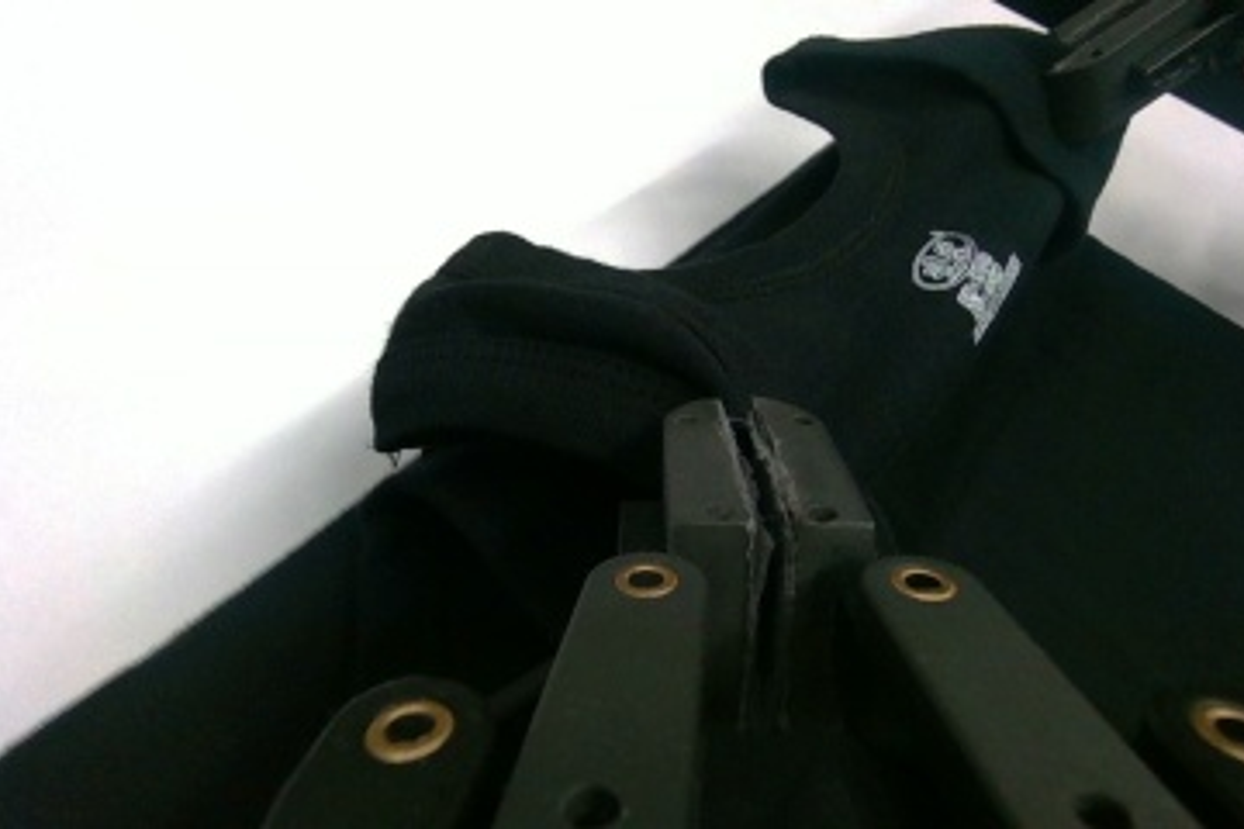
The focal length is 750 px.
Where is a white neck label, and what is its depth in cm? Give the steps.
Location: (969, 288)
Opposite edges: (918, 252), (1001, 302)
Span in the image = sqrt((1001 - 918)^2 + (302 - 252)^2) = 97 px
Physical span ≈ 2.3 cm
Distance from the camera = focal length * physical span / span in the image = 750 * 2.3 / 97 = 17.8 cm
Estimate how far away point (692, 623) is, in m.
0.07
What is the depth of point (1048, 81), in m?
0.20
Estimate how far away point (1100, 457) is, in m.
0.24
